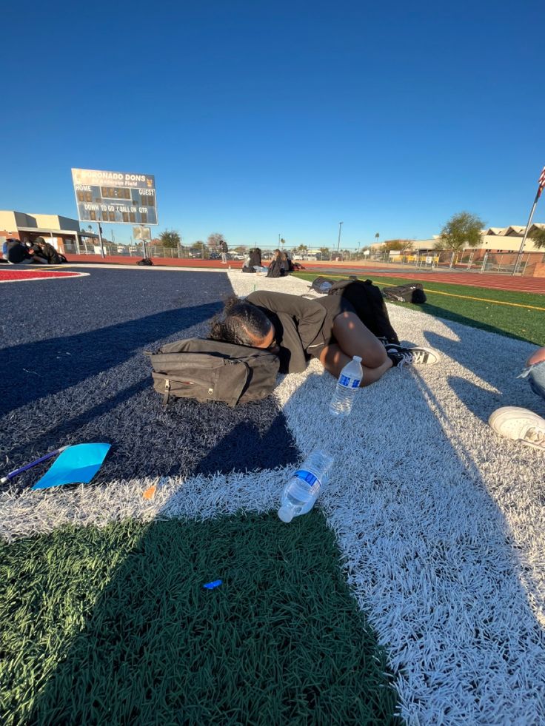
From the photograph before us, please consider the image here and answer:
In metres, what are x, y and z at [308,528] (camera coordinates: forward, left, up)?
(1.15, -0.14, -0.66)

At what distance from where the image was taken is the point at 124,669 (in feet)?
2.47

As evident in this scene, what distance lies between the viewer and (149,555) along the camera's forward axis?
3.38 ft

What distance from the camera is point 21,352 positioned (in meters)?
2.81

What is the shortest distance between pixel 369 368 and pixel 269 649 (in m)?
2.08

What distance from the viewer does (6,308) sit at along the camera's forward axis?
4781 millimetres

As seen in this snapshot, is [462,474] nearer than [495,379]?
Yes

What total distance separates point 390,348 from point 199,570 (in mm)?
2550

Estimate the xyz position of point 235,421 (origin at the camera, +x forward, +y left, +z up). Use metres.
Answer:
(1.88, 0.24, -0.38)

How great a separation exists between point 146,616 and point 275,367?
148 centimetres

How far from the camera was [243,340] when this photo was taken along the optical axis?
2205 mm

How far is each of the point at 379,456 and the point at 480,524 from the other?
0.50m

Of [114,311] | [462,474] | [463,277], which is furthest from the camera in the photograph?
[463,277]

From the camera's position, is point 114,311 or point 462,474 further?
point 114,311

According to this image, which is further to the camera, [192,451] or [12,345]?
[12,345]

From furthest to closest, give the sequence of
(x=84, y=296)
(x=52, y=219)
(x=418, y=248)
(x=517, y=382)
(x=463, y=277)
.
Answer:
(x=418, y=248), (x=52, y=219), (x=463, y=277), (x=84, y=296), (x=517, y=382)

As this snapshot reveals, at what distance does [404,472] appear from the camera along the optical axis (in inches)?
57.9

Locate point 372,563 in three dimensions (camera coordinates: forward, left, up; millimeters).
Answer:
(1037, -360, -720)

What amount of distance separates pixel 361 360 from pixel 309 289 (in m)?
5.71

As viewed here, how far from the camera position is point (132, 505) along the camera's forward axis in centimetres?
122

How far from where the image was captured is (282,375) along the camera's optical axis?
268cm

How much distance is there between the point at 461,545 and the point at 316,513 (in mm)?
565

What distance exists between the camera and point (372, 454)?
1.59 m
